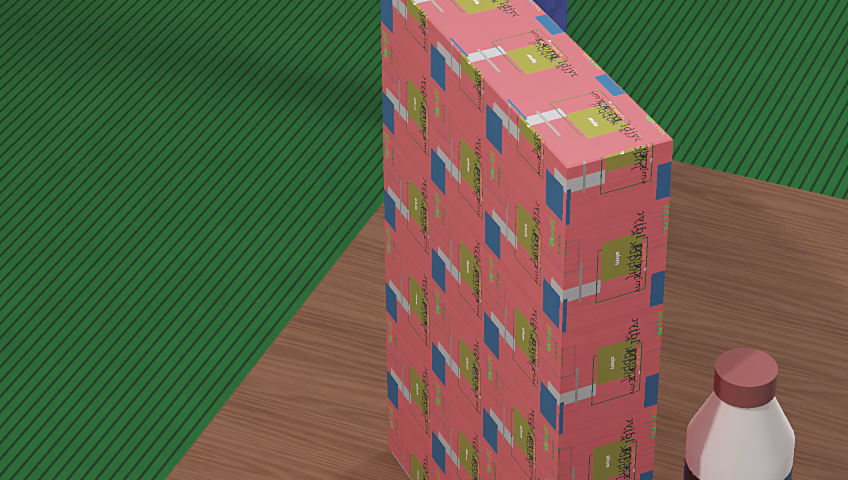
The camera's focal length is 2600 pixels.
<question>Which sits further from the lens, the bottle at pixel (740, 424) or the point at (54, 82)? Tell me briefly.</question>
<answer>The point at (54, 82), I'd say.</answer>
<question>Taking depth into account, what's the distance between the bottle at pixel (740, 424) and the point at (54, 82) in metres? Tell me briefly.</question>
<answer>Roughly 2.19 metres.</answer>
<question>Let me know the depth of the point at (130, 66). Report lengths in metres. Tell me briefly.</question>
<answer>It's roughly 3.35 metres from the lens.</answer>
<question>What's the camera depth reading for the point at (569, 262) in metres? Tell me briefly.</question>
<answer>That's 1.12 metres.</answer>
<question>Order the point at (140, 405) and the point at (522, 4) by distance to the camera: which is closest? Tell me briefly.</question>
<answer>The point at (522, 4) is closest.</answer>
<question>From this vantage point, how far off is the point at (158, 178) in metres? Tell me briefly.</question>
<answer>3.14 metres.</answer>
